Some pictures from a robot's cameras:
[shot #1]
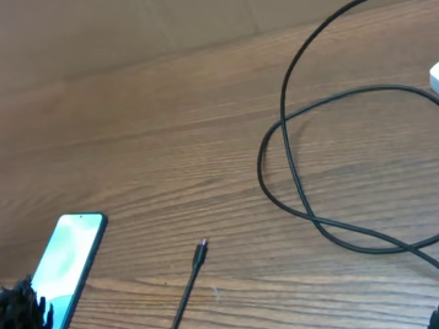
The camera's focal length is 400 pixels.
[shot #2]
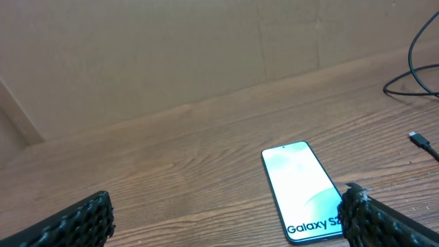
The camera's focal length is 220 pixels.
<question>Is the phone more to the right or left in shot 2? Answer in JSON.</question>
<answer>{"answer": "right"}</answer>
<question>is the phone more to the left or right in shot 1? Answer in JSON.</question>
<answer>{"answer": "left"}</answer>
